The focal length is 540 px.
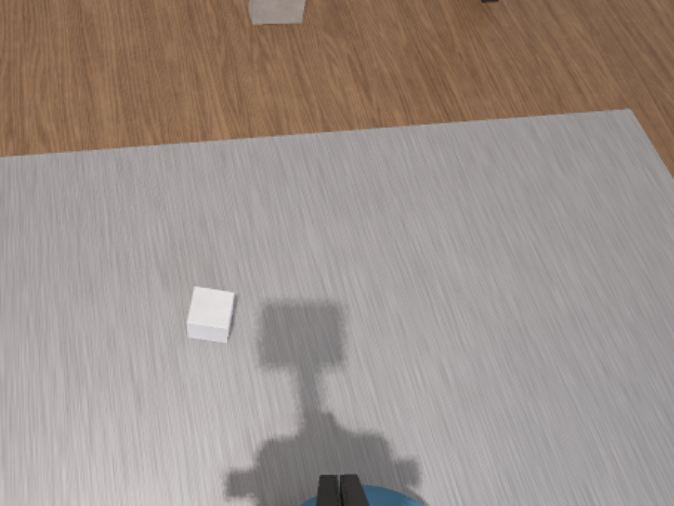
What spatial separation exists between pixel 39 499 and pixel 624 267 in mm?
421

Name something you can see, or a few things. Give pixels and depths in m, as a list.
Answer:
- cube [210, 315]: 0.306 m

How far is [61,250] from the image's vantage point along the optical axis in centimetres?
33.2

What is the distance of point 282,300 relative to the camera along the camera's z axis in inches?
13.70

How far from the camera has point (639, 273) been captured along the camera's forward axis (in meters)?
0.42

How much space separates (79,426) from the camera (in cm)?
28.1

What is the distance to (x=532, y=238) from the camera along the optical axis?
1.376ft

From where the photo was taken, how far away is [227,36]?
1.84 metres

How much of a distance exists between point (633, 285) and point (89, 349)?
382mm

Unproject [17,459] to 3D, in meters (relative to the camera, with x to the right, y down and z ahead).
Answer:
(-0.171, 0.111, 0.265)

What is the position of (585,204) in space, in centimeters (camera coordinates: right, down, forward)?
(19.4, -3.6, 44.9)

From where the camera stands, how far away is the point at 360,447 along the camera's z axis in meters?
0.31

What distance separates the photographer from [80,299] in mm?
319

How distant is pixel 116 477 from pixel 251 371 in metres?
0.10
